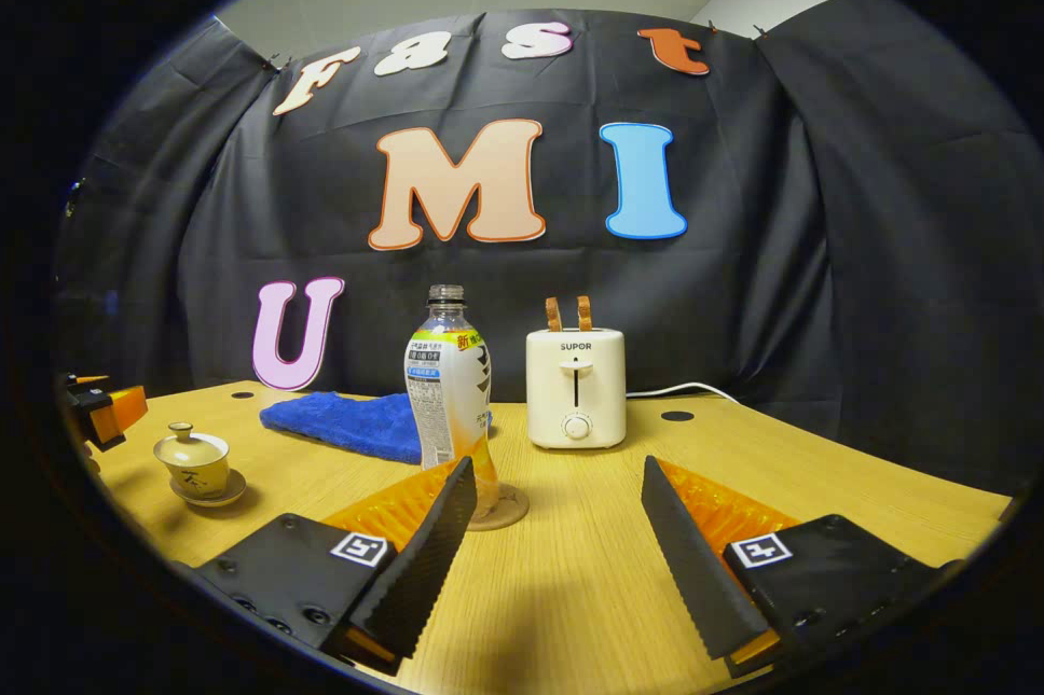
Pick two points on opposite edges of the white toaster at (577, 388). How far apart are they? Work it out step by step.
Actual size ~ 12.4 cm
Edge pixels: (526, 388), (624, 388)
Apparent size = 624 - 526 = 98 px
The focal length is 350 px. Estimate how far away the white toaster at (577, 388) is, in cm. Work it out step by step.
Distance from the camera = focal length * actual size / apparent size = 350 * 12.4 / 98 = 44.3 cm
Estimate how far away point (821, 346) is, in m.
0.698
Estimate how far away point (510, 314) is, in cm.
68.7
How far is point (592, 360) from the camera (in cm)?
41.7
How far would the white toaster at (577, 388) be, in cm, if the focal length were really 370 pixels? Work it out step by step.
Distance from the camera = focal length * actual size / apparent size = 370 * 12.4 / 98 = 46.8 cm
